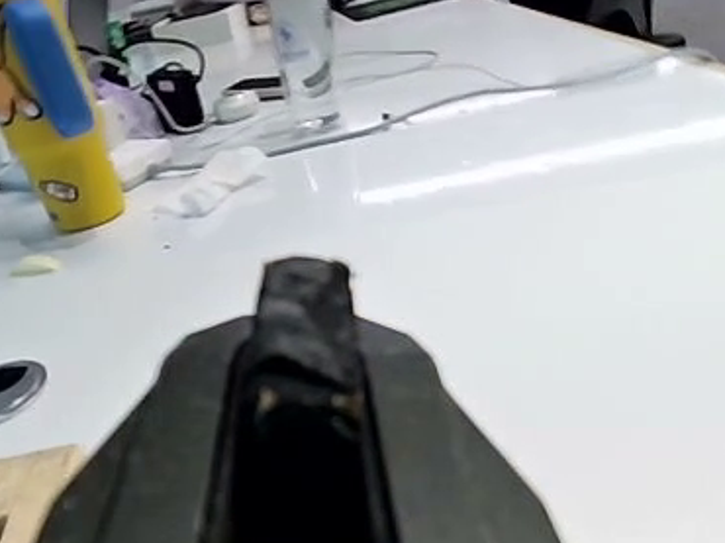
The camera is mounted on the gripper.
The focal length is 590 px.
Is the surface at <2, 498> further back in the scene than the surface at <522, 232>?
Nope.
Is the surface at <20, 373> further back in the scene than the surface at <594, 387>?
Yep.
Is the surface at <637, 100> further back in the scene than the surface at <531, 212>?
Yep.
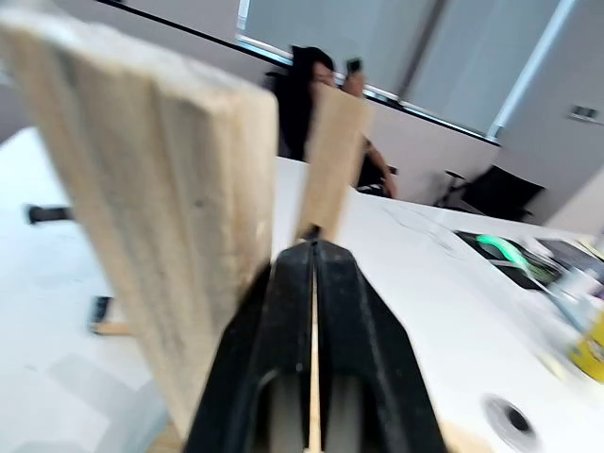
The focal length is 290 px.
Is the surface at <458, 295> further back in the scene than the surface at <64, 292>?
Yep.
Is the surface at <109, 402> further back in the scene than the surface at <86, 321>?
Nope.
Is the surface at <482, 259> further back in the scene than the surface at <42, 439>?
Yep.
